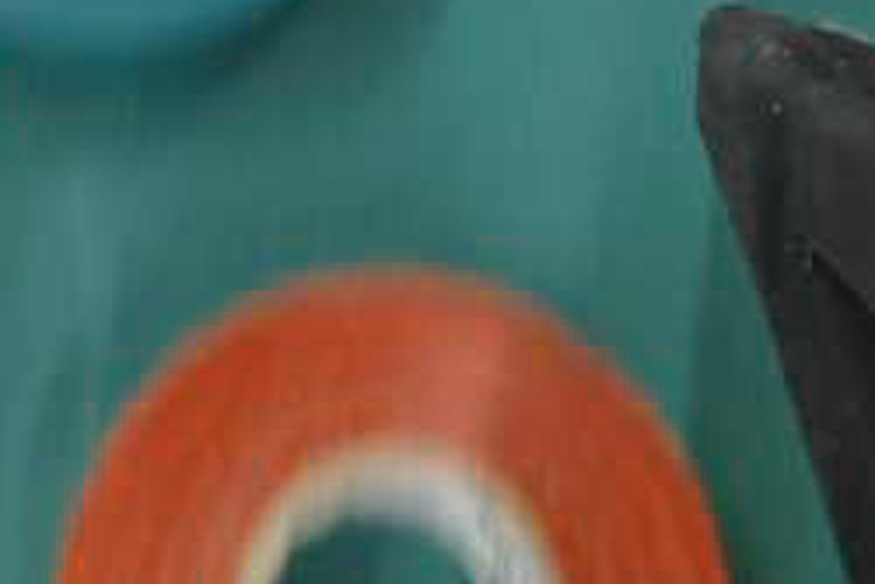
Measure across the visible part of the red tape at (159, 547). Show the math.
Actual size ≈ 6.9 cm
Edge pixels: (80, 494), (700, 490)
Size in pixels = √((700 − 80)² + (494 − 490)²) = 620 px
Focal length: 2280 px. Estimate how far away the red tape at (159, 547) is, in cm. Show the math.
Depth = focal length × actual size / size in pixels = 2280 × 6.9 / 620 = 25.4 cm
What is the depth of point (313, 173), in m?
0.281
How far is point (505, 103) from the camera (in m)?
0.289
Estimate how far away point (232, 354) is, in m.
0.253
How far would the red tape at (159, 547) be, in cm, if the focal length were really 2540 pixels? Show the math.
Depth = focal length × actual size / size in pixels = 2540 × 6.9 / 620 = 28.3 cm
